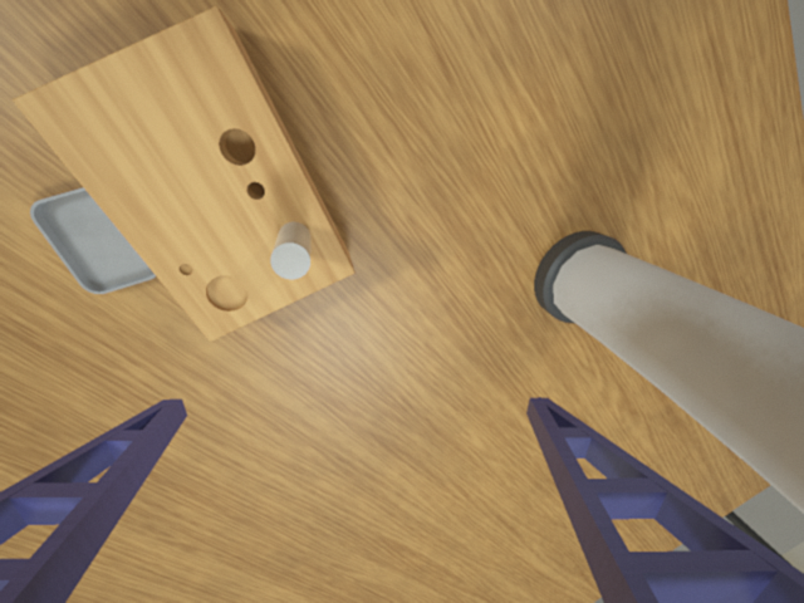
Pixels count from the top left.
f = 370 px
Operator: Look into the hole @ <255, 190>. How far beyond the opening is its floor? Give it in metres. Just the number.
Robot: 0.017
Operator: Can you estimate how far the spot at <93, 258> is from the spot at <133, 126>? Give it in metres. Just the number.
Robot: 0.117
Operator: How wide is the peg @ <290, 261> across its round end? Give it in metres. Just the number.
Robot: 0.021
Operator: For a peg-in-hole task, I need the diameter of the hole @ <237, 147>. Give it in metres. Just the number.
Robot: 0.020
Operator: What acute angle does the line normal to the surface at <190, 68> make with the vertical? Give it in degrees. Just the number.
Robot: 0
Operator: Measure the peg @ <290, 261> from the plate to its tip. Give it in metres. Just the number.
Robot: 0.051
